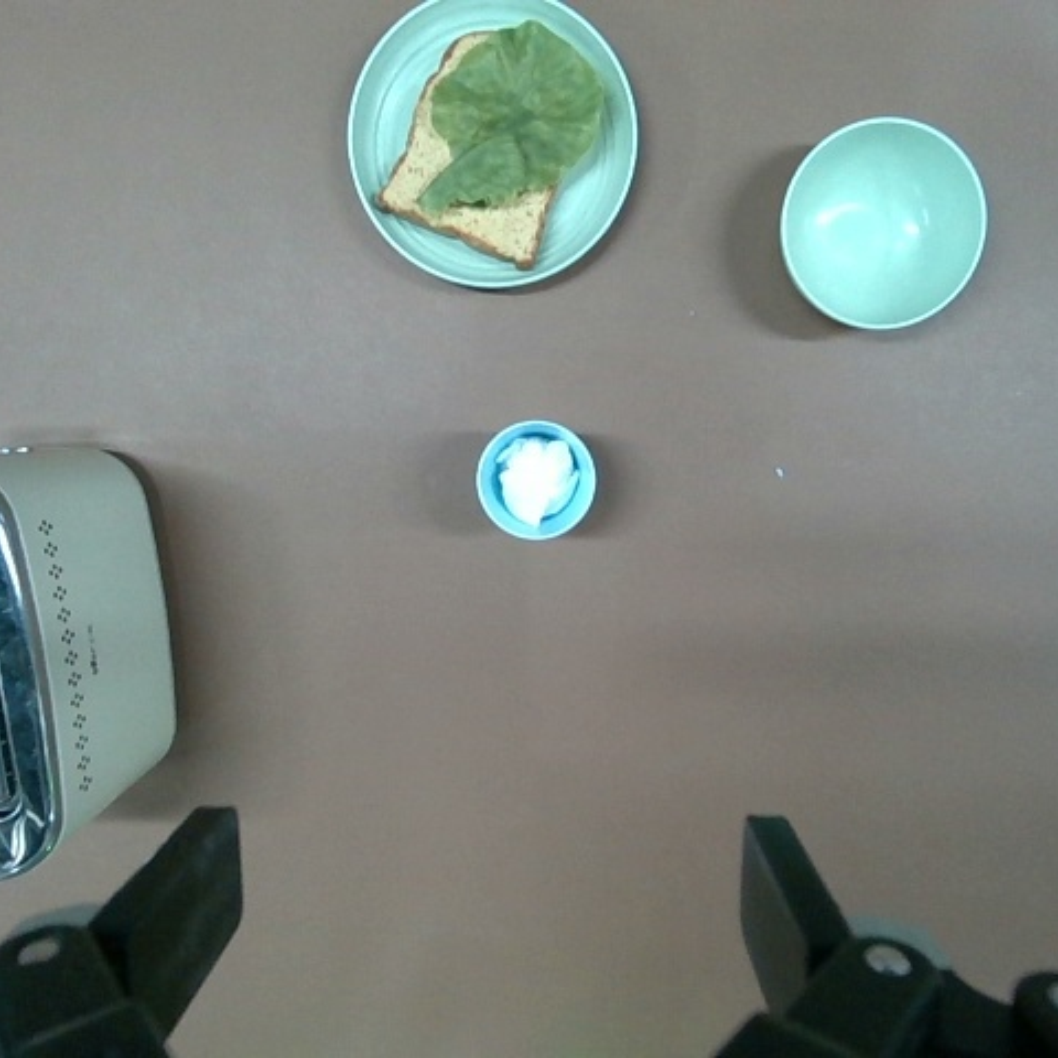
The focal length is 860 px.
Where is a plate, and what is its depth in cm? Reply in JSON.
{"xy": [594, 199], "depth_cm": 60.4}
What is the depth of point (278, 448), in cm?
63.9
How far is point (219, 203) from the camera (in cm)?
61.5
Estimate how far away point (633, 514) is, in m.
0.642
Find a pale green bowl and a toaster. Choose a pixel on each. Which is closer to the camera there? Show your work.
Pale green bowl: pixel (887, 223), depth ≈ 60.0 cm
Toaster: pixel (89, 642), depth ≈ 53.5 cm
Compare the depths: 53.5 < 60.0
Closer: toaster
